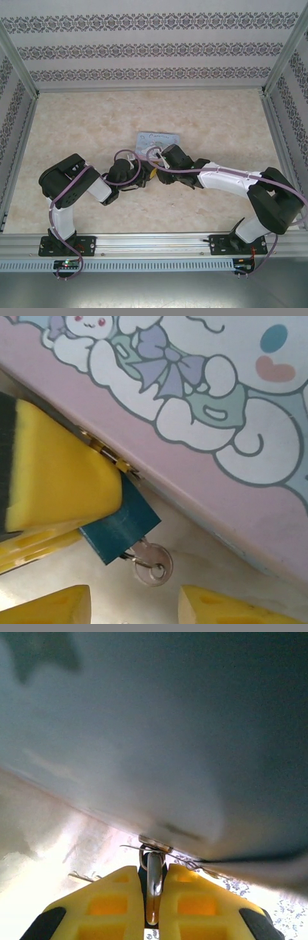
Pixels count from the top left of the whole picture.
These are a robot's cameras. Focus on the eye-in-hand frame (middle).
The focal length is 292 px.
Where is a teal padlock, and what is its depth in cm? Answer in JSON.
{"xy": [119, 528], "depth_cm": 9.3}
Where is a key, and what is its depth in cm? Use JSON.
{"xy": [154, 564], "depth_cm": 14.1}
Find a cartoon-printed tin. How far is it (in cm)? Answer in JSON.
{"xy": [251, 457], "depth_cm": 6.9}
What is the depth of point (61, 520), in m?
0.074
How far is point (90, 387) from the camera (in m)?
0.075
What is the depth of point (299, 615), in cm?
13.1
